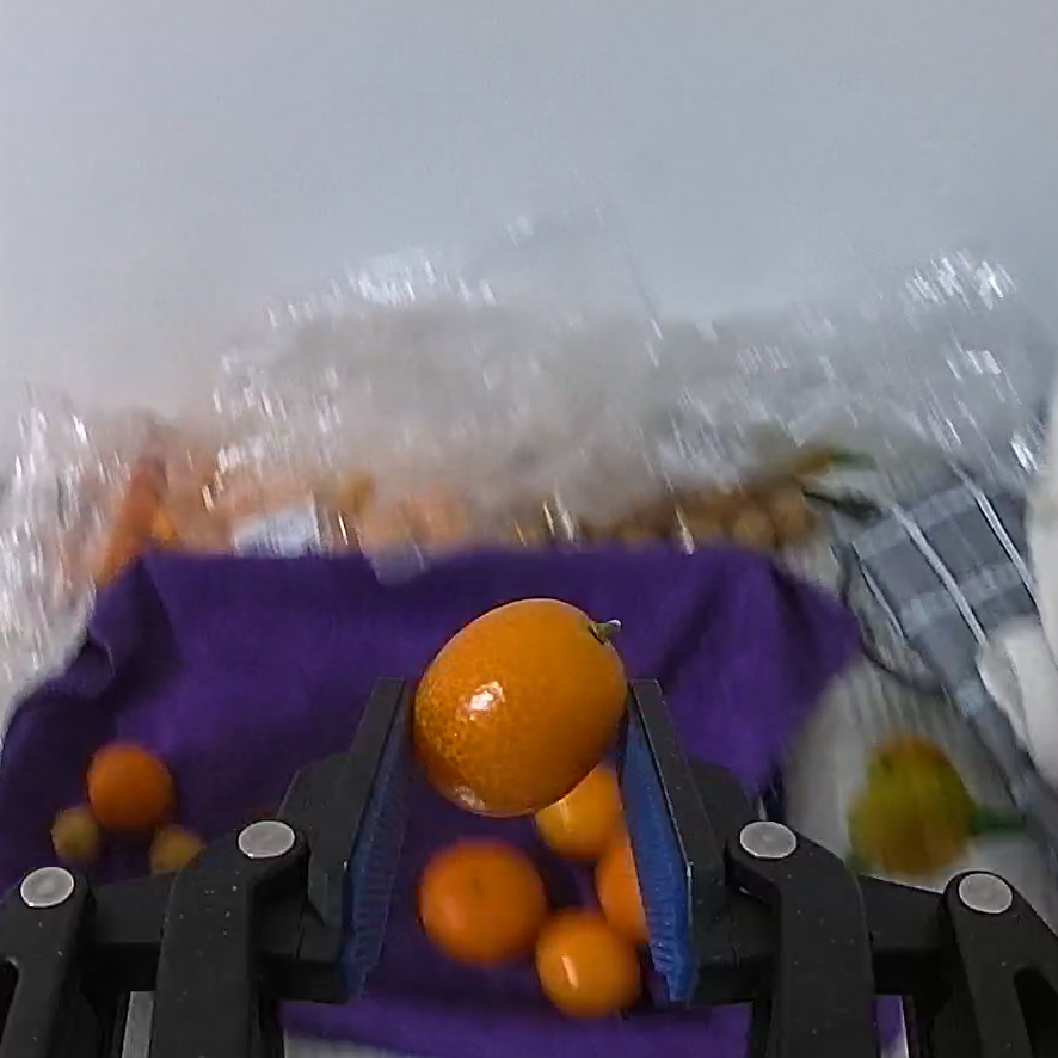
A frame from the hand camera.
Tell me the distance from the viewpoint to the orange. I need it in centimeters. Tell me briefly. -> Its depth is about 10.3 centimeters.
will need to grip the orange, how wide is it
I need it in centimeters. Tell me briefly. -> I'd estimate 3.6 centimeters.
